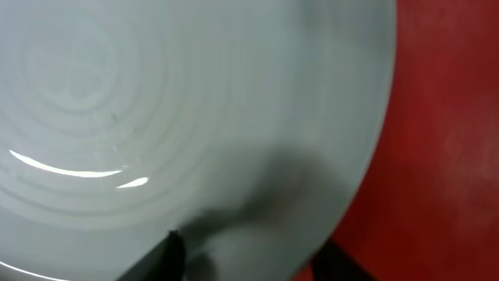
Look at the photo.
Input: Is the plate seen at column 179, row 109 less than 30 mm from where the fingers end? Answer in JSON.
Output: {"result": false}
